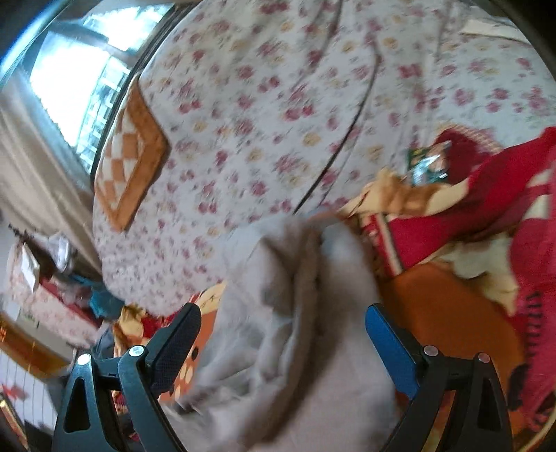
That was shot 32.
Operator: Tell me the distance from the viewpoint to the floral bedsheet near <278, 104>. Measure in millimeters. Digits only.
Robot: 306
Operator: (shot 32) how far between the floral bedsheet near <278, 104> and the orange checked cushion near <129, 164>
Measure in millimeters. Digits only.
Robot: 394
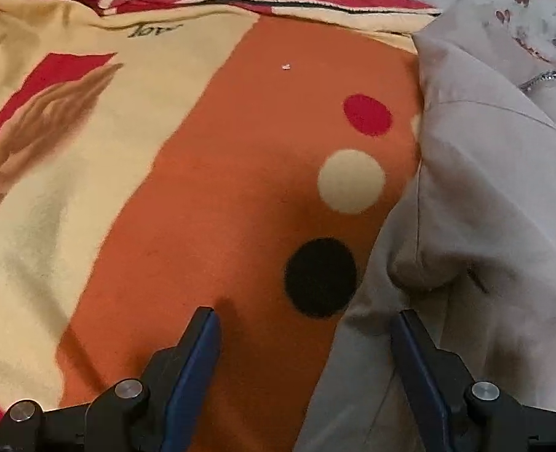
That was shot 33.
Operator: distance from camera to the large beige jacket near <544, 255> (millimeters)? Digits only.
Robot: 99
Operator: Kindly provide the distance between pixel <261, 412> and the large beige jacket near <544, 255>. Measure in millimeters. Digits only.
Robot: 107
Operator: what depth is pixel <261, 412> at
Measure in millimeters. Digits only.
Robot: 118
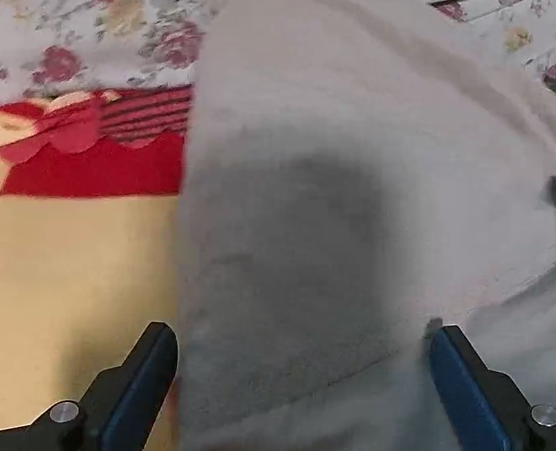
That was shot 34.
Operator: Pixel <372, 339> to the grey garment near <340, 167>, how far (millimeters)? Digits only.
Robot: 56
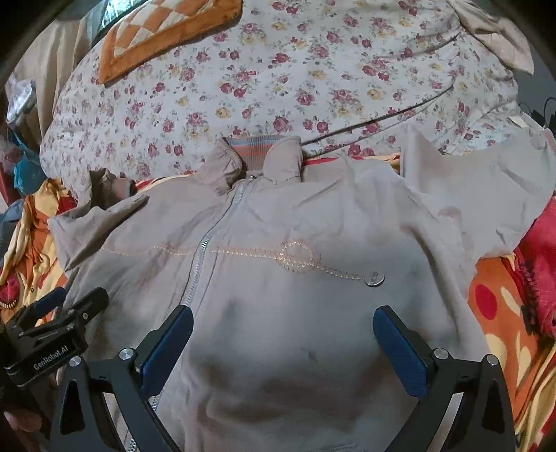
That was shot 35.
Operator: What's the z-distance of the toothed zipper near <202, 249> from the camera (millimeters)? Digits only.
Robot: 195
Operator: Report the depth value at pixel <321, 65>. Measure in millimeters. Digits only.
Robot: 270
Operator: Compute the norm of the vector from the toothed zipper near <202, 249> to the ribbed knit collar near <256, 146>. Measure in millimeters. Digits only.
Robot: 203
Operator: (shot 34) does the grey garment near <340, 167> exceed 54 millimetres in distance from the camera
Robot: yes
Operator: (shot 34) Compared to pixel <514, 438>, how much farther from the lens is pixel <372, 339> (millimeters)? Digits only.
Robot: 51
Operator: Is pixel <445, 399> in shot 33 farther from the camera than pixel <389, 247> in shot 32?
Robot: no
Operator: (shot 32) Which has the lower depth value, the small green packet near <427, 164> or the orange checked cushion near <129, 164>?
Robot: small green packet
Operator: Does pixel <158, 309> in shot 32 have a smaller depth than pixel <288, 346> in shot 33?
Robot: no
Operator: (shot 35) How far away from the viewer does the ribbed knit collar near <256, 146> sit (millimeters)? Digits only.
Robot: 313
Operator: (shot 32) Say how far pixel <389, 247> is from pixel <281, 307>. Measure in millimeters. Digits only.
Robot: 135
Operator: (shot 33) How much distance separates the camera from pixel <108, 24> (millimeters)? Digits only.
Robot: 276
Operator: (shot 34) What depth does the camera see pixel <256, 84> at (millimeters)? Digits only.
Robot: 147
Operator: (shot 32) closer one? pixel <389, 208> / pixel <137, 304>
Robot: pixel <389, 208>
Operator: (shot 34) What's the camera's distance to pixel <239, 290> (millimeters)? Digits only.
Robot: 116
